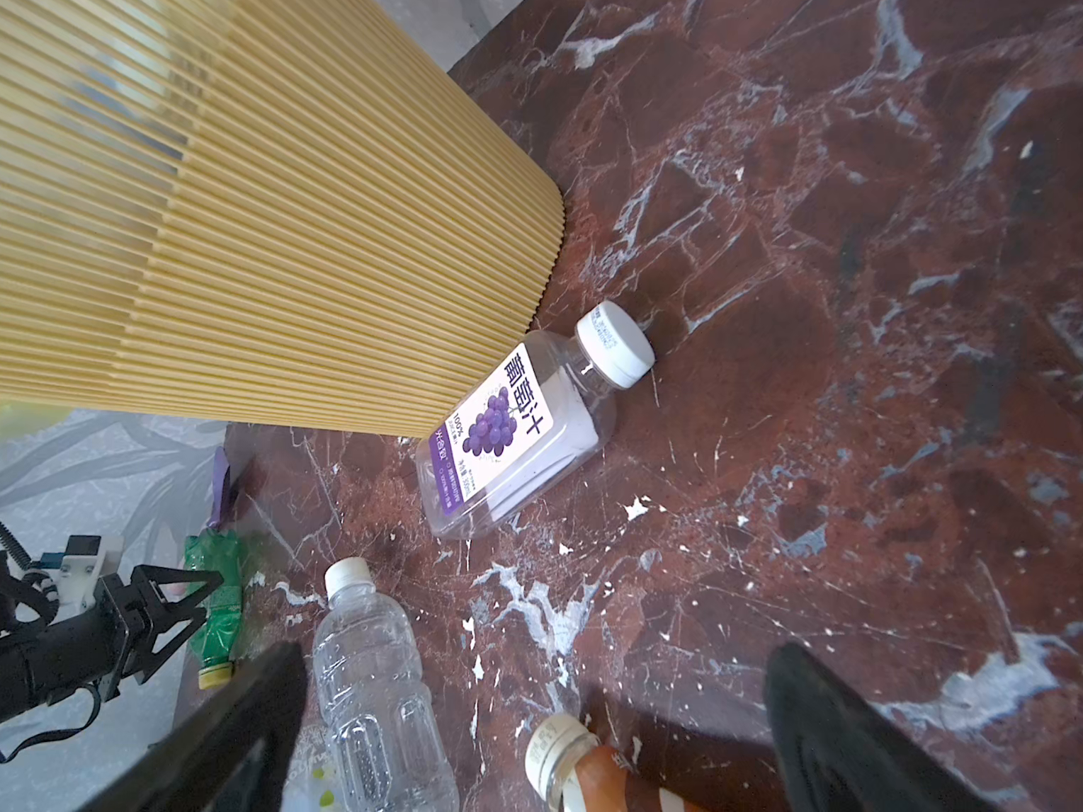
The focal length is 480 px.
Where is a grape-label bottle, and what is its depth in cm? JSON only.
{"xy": [533, 420], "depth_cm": 24.5}
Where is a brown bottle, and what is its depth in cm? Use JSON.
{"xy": [580, 774], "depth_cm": 19.9}
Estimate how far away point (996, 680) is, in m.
0.148
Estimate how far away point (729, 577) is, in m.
0.206
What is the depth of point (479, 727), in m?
0.283
